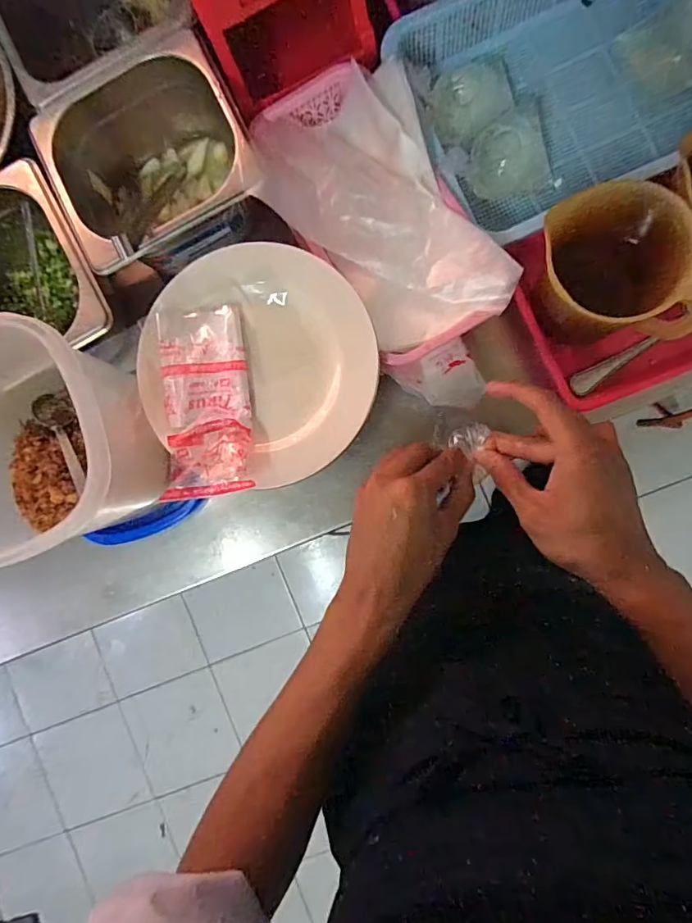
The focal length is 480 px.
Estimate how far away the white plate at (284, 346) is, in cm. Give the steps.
Edge pixels: (258, 243), (258, 489)
Actual span ≈ 20.4 cm
Span in the image = 489 − 243 = 246 px
Depth = focal length × actual span / span in the image = 480 × 20.4 / 246 = 39.8 cm
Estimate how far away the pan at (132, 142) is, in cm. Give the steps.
Edge pixels: (55, 193), (233, 107)
Actual span ≈ 18.8 cm
Span in the image = √((233 − 55)² + (193 − 107)²) = 198 px
Depth = focal length × actual span / span in the image = 480 × 18.8 / 198 = 45.6 cm
